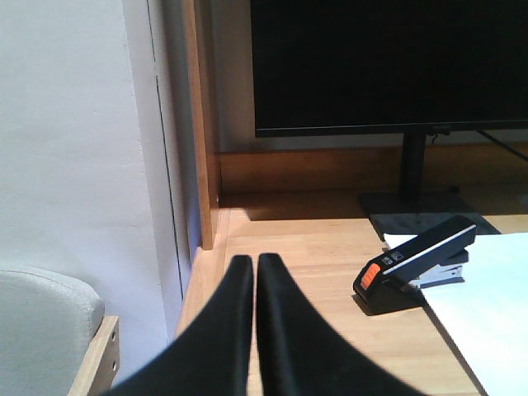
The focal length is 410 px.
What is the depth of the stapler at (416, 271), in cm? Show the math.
Physical span ≈ 13.9 cm
Edges: (362, 299), (472, 243)
Apparent span = √((472 − 362)² + (299 − 243)²) = 123 px
Depth = focal length × physical span / apparent span = 410 × 13.9 / 123 = 46.3 cm
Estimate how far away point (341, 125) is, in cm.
57.7
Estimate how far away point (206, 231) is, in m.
0.587
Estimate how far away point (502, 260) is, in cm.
52.7
